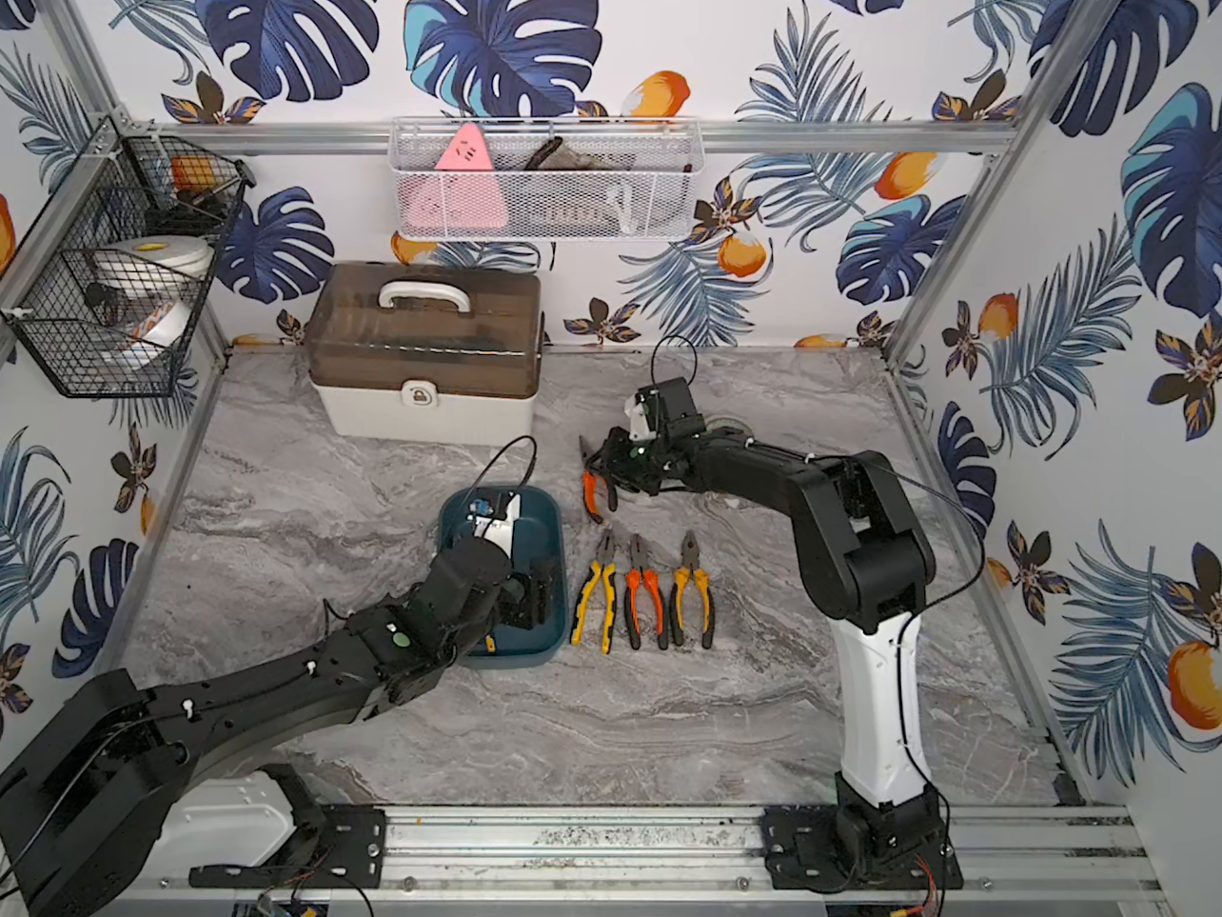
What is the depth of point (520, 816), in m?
0.791
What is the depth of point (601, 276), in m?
1.155
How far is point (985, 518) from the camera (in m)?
1.040
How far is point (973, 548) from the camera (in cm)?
104.6
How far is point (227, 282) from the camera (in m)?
1.159
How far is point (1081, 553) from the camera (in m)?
0.856
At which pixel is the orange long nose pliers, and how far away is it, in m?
(635, 577), 0.959 m
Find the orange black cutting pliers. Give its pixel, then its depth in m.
(691, 568), 0.962 m
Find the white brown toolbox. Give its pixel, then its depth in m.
(401, 352), 0.952 m
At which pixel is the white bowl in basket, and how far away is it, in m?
(135, 282), 0.818 m
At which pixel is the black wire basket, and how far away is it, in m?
(111, 287), 0.824 m
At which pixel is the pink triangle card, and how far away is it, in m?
(459, 194), 0.885 m
